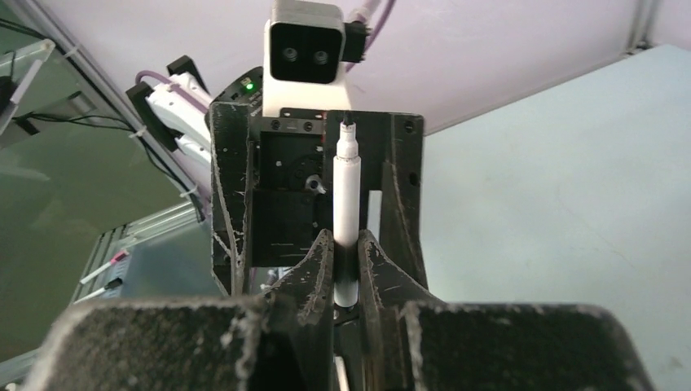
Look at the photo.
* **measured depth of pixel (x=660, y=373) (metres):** 0.355
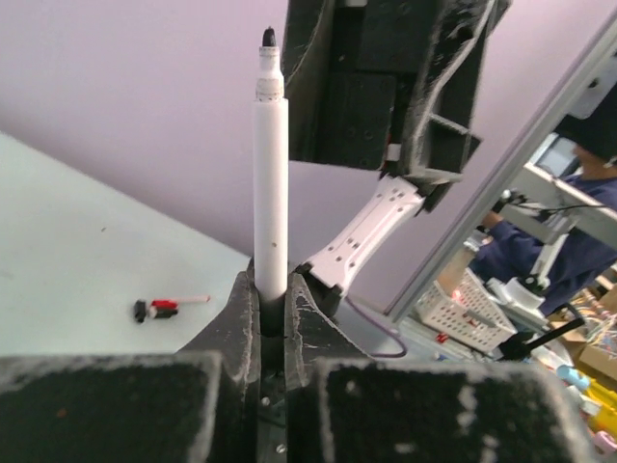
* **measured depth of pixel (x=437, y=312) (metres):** 0.930
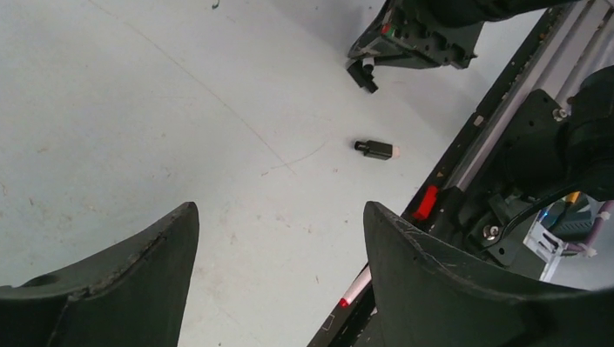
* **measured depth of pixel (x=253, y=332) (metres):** 0.277
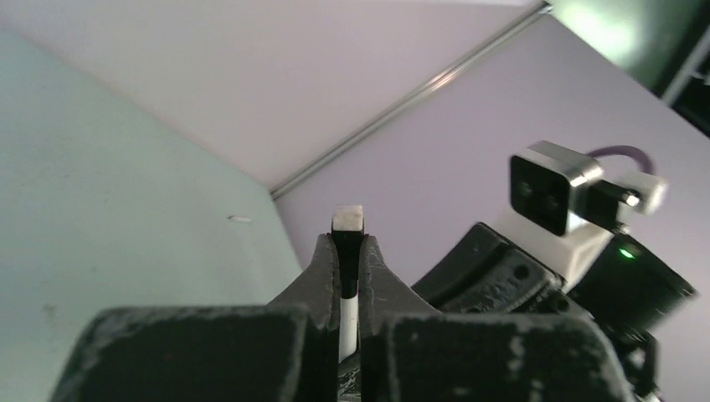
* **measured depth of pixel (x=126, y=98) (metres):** 0.666
